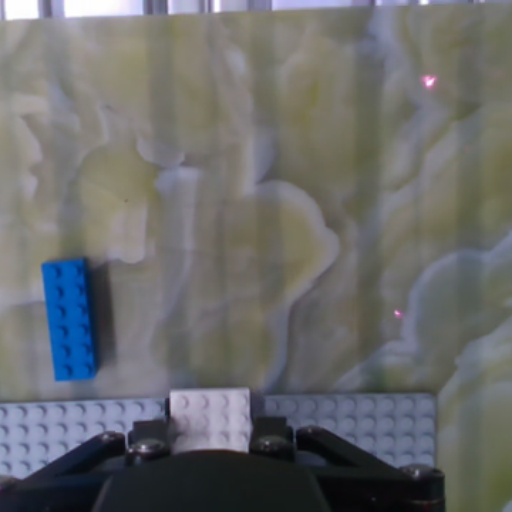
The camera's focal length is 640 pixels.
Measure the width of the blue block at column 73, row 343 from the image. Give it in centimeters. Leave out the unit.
1.6

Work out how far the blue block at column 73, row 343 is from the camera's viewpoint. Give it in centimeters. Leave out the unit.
25.5

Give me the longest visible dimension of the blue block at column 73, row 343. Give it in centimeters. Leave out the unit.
4.8

